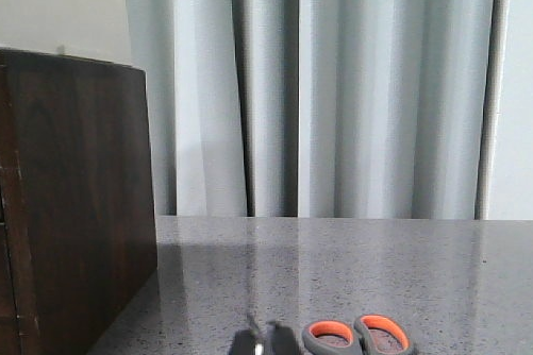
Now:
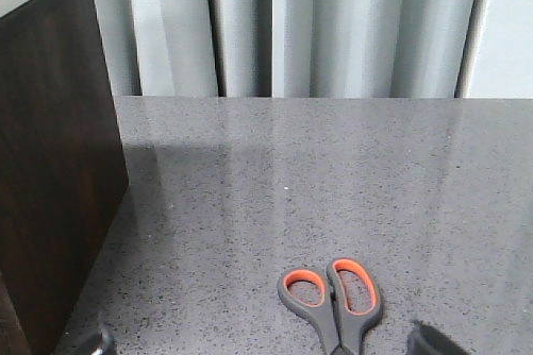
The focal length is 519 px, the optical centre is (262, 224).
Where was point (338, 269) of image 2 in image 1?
[367, 325]
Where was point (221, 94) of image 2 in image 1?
[250, 215]
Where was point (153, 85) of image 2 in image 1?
[188, 206]
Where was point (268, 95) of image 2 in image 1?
[294, 215]
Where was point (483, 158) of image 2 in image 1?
[509, 256]
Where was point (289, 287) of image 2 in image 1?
[315, 336]
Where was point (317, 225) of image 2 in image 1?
[343, 297]
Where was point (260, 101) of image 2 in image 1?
[286, 219]
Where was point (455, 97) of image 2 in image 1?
[476, 219]
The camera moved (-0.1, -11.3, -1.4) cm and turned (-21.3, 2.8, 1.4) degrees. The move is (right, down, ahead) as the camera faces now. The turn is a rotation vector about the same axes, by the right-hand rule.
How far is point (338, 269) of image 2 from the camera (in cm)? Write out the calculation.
Match in image 1: (367, 325)
Lens distortion: small
Without the rotation = (367, 325) rotated by (21.3, -2.8, -1.4) degrees = (340, 127)
Shift in y = 127 - 269 = -142 px
Pixels from centre = 127 - 224 = -97 px
Depth = (focal length · move down - pixels from centre · move ahead) / shift = (519 · (-11.3) - (-97) · (-1.4)) / (-142) = (-5864.7 - 135.8) / (-142) = -6000.5 / (-142) = 42.3 cm
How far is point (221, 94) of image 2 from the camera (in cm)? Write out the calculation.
Match in image 1: (250, 215)
Lens distortion: small
Without the rotation = (250, 215) rotated by (21.3, -2.8, -1.4) degrees = (220, 12)
Shift in y = 12 - 94 = -82 px
Pixels from centre = 12 - 224 = -212 px
Depth = (focal length · move down - pixels from centre · move ahead) / shift = (519 · (-11.3) - (-212) · (-1.4)) / (-82) = (-5864.7 - 296.8) / (-82) = -6161.5 / (-82) = 75.1 cm
